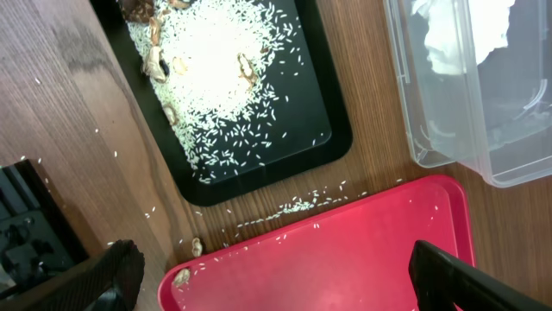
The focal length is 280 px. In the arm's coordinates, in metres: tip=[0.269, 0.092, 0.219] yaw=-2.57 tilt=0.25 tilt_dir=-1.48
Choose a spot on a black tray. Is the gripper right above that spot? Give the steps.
Black tray: pixel (311, 117)
Going straight down, the gripper lands at: (252, 138)
Gap right in the picture ≈ 0.068 m
Gap up in the picture ≈ 0.024 m
Picture right, in the arm's axes = (cos(yaw), sin(yaw)) = (cos(-2.57), sin(-2.57)) = (-0.841, -0.541)
Picture up, in the arm's axes = (-sin(yaw), cos(yaw)) = (0.541, -0.841)
Move = gap right · picture right + gap up · picture up = 0.068 · (-0.841, -0.541) + 0.024 · (0.541, -0.841) = (-0.044, -0.057) m
New position = tip + move = (0.269, 0.092) + (-0.044, -0.057) = (0.225, 0.035) m
Distance to move = √((-0.044)² + (-0.057)²) = 0.072 m
Lined up (within 0.02 m)? 0.072 ≥ 0.02, so no
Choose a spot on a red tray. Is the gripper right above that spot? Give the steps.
Red tray: pixel (326, 263)
Going straight down, the gripper lands at: (252, 138)
Gap right in the picture ≈ 0.098 m
Gap up in the picture ≈ -0.170 m
Picture right, in the arm's axes = (cos(yaw), sin(yaw)) = (cos(-2.57), sin(-2.57)) = (-0.841, -0.541)
Picture up, in the arm's axes = (-sin(yaw), cos(yaw)) = (0.541, -0.841)
Move = gap right · picture right + gap up · picture up = 0.098 · (-0.841, -0.541) + (-0.170) · (0.541, -0.841) = (-0.174, 0.090) m
New position = tip + move = (0.269, 0.092) + (-0.174, 0.090) = (0.095, 0.182) m
Distance to move = √((-0.174)² + 0.090²) = 0.196 m
Lined up (within 0.02 m)? 0.196 ≥ 0.02, so no
